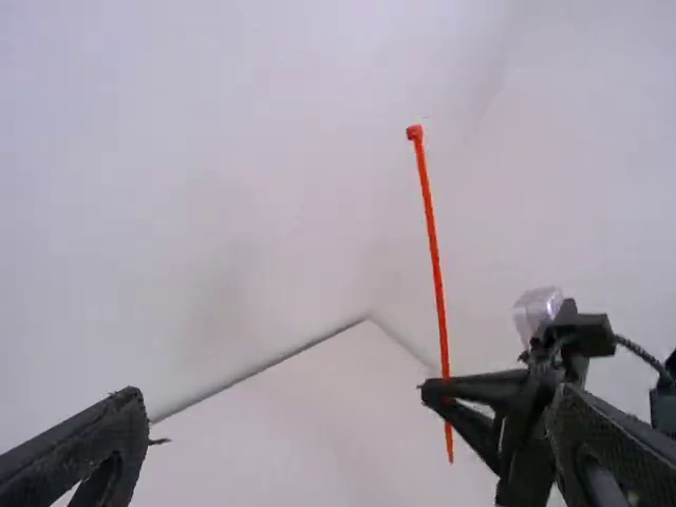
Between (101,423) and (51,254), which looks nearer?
(101,423)

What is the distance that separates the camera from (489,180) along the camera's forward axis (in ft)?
3.01

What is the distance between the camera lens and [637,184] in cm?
77.4

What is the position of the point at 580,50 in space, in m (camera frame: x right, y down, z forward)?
(0.453, -0.403, 0.793)

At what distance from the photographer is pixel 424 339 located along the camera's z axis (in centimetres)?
104.3

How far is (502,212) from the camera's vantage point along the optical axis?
0.91 m

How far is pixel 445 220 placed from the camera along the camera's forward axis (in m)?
0.98

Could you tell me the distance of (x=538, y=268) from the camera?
2.902ft

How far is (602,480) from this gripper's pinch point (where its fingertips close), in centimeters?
5.3

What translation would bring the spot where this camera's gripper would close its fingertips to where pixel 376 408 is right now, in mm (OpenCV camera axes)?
(58, 264, 720)

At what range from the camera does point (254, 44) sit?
1.235 ft

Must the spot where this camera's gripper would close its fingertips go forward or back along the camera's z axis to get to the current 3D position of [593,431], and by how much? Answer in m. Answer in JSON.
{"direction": "back", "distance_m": 0.017}

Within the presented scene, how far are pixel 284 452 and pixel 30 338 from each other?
39.7 centimetres

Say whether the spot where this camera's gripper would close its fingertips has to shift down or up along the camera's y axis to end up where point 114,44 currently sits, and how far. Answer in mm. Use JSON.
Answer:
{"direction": "up", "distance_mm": 187}

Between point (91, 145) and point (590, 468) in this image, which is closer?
point (590, 468)

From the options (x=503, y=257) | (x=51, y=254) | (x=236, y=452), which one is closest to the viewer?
(x=51, y=254)

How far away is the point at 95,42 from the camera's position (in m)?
0.28

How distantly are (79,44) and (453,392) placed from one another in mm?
358

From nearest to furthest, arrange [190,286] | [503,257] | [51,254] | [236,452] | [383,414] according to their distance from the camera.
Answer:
[51,254]
[190,286]
[236,452]
[383,414]
[503,257]

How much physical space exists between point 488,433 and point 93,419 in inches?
11.18

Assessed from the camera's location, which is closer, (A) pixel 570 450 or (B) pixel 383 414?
(A) pixel 570 450

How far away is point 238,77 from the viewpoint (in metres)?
0.38

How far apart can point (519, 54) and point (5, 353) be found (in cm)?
96.8

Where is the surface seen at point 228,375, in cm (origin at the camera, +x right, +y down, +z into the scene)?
(-19.4, 19.3, 67.4)

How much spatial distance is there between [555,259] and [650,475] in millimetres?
891

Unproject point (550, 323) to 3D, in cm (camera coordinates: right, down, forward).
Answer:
(12.1, 3.9, 24.3)

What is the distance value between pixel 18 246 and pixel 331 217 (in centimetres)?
41.8
